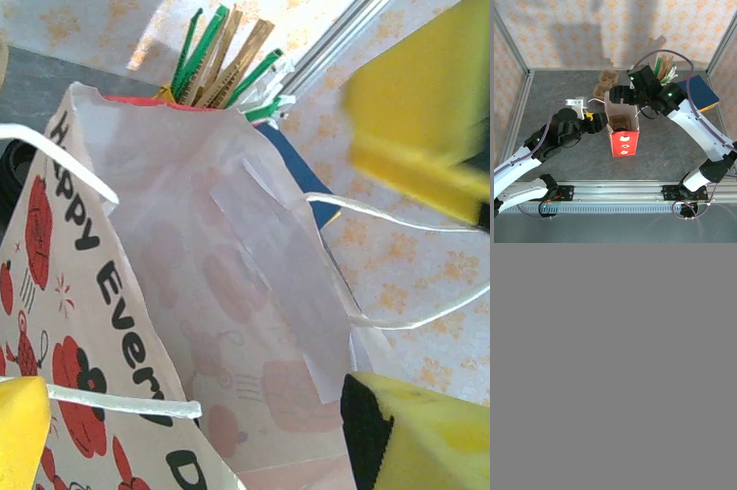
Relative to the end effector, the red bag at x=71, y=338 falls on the left.
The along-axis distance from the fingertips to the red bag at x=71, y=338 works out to 7.4 cm.
